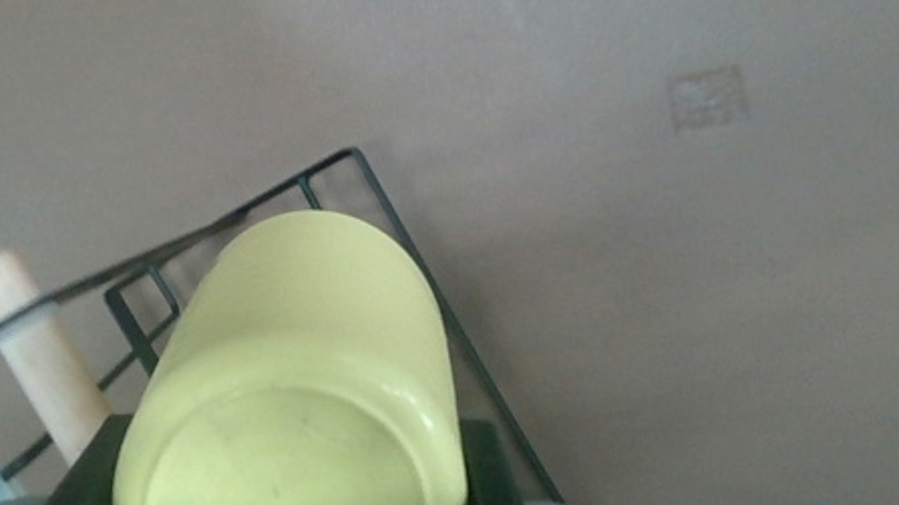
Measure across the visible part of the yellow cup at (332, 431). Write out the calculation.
True size ≈ 5.3 cm
Opposite edges: (129, 431), (457, 431)
Size in pixels = 457 − 129 = 328 px
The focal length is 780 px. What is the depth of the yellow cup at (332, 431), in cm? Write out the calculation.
Distance = focal length × true size / size in pixels = 780 × 5.3 / 328 = 12.6 cm
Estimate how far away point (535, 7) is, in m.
0.320
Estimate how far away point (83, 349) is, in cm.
35.9
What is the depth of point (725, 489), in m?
0.323
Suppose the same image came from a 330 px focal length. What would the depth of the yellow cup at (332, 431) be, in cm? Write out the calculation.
Distance = focal length × true size / size in pixels = 330 × 5.3 / 328 = 5.3 cm
